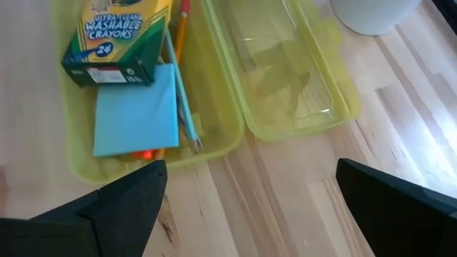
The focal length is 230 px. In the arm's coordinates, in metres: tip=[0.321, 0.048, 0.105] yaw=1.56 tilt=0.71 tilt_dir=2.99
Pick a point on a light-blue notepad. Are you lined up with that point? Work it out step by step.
Light-blue notepad: at (136, 118)
Going straight down, the gripper lands at: (228, 190)
Gap right in the picture: about -0.085 m
Gap up in the picture: about 0.056 m
Picture right, in the arm's axes = (cos(yaw), sin(yaw)) = (cos(1.56), sin(1.56)) = (0.011, 1.000)
Picture up, in the arm's axes = (-sin(yaw), cos(yaw)) = (-1.000, 0.011)
Move = gap right * picture right + gap up * picture up = -0.085 * (0.011, 1.000) + 0.056 * (-1.000, 0.011) = (-0.057, -0.084) m
Target = tip + move = (0.321, 0.048) + (-0.057, -0.084) = (0.264, -0.036) m
Distance to move = sqrt((-0.057)^2 + (-0.084)^2) = 0.102 m
Lined up (within 0.02 m)? 0.102 >= 0.02, so no
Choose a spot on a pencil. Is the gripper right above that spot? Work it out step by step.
Pencil: at (182, 28)
Going straight down, the gripper lands at: (228, 190)
Gap right in the picture: about -0.055 m
Gap up in the picture: about 0.172 m
Picture right, in the arm's axes = (cos(yaw), sin(yaw)) = (cos(1.56), sin(1.56)) = (0.011, 1.000)
Picture up, in the arm's axes = (-sin(yaw), cos(yaw)) = (-1.000, 0.011)
Move = gap right * picture right + gap up * picture up = -0.055 * (0.011, 1.000) + 0.172 * (-1.000, 0.011) = (-0.173, -0.053) m
Target = tip + move = (0.321, 0.048) + (-0.173, -0.053) = (0.148, -0.005) m
Distance to move = sqrt((-0.173)^2 + (-0.053)^2) = 0.181 m
Lined up (within 0.02 m)? 0.181 >= 0.02, so no
